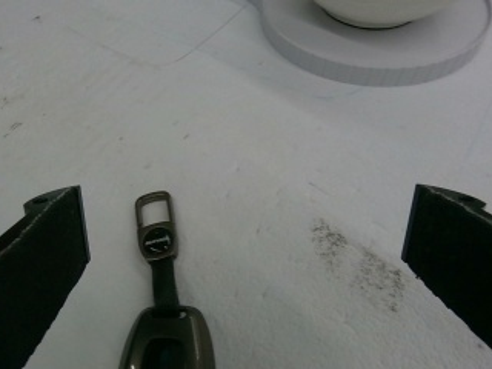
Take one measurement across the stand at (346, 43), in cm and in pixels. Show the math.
Real size ≈ 14.3 cm
Opposite edges: (271, 43), (480, 43)
Apparent size = 480 - 271 = 209 px
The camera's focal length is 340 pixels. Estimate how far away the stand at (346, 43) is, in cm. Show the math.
Distance from the camera = focal length × real size / apparent size = 340 × 14.3 / 209 = 23.3 cm
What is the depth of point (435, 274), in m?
0.084
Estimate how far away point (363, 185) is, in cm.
18.8
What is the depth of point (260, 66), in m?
0.251
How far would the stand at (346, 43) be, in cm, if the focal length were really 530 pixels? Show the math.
Distance from the camera = focal length × real size / apparent size = 530 × 14.3 / 209 = 36.3 cm
